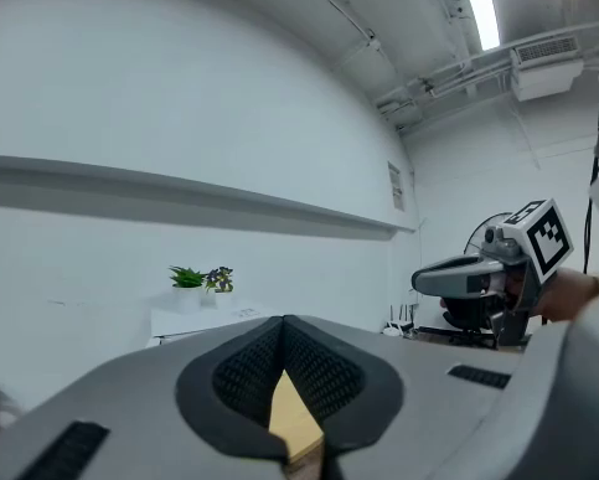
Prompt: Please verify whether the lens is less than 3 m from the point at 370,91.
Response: yes

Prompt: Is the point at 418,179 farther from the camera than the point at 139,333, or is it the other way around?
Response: the point at 418,179

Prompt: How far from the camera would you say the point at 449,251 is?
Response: 2.27 m

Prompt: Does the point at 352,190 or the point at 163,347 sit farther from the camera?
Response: the point at 352,190

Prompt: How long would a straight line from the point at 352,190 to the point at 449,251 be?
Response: 1.98 m

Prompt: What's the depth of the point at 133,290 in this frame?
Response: 0.57 m

